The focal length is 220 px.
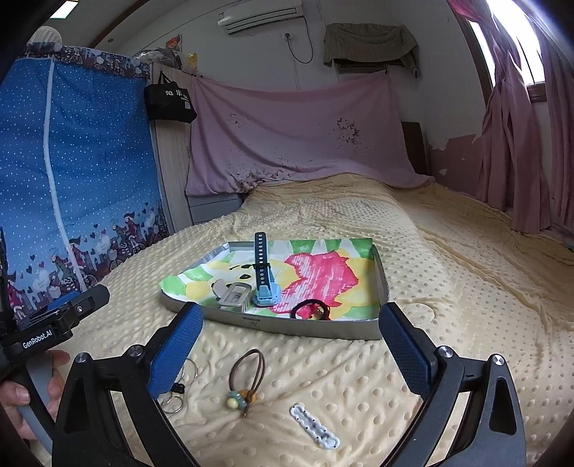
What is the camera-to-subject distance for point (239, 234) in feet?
2.080

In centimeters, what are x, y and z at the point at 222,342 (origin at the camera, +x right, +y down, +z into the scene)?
(-8.2, 12.5, 24.6)

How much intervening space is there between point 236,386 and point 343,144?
1.676 metres

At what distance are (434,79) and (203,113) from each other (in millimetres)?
1812

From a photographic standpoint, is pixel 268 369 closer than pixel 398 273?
Yes

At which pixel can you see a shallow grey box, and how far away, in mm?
(308,329), 241 mm

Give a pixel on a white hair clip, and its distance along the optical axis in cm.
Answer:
(314,426), 13.6 cm

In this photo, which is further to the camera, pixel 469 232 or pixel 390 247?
pixel 469 232

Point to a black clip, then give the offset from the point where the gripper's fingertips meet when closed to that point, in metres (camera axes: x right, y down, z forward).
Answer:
(179,388), offset (-0.124, 0.127, 0.056)

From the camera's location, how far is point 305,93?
1.492m

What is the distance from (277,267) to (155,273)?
0.930ft

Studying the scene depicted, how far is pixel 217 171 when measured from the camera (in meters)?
1.437

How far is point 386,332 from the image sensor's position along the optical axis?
9.5cm

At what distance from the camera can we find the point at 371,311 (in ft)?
0.901

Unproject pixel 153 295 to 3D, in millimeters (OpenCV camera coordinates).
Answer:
(-262, 103, 361)

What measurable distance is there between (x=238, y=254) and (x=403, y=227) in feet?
1.505

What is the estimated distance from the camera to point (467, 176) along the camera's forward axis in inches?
37.15

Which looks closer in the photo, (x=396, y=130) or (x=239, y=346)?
(x=239, y=346)

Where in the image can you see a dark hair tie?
(310,309)

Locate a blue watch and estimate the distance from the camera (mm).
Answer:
(265, 283), 305 mm

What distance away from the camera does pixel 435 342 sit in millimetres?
195

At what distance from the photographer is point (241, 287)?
12.81 inches
